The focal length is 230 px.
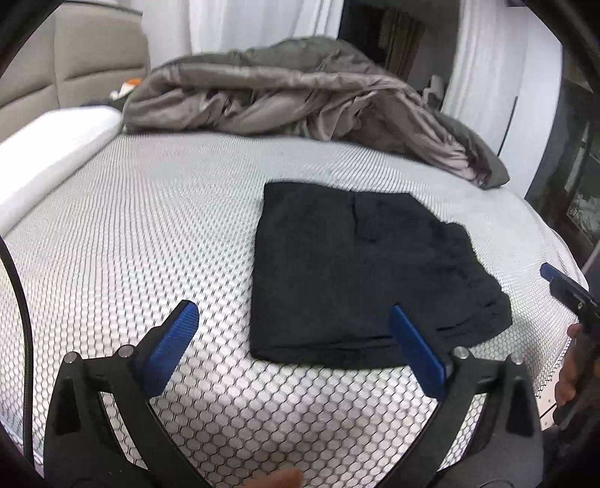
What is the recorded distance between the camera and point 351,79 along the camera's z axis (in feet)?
1.95

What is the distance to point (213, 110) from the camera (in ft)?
2.14

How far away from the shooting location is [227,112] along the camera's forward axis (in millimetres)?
646

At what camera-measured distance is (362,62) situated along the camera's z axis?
670mm

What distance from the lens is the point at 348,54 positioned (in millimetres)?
672

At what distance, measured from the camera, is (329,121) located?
0.69m

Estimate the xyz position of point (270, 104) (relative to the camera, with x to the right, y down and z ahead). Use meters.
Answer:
(-0.071, -0.423, 0.631)

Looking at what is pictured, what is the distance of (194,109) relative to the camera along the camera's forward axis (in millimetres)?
642

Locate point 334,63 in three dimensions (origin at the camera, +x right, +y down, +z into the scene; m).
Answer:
(0.140, -0.611, 0.616)

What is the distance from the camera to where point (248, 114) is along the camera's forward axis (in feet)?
2.14

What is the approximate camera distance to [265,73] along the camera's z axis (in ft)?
1.88
